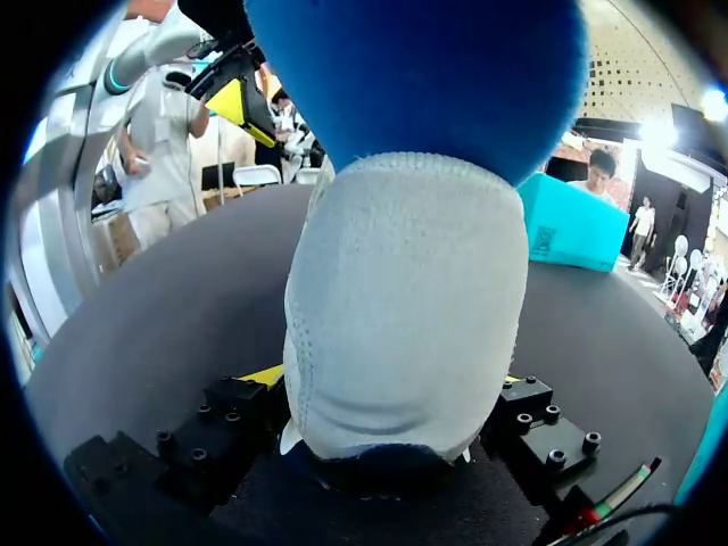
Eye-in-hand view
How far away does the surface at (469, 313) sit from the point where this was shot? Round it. ~2 in
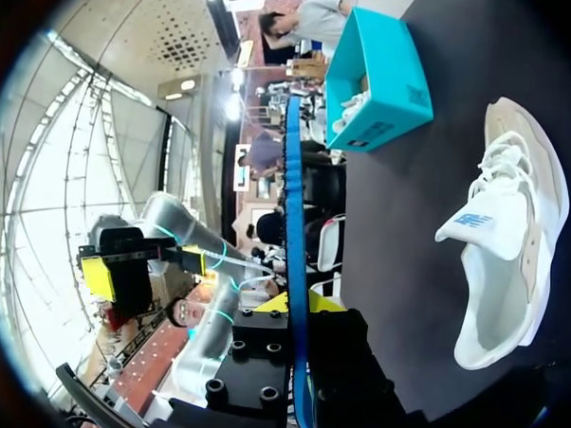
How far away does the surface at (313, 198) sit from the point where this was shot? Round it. ~80 in
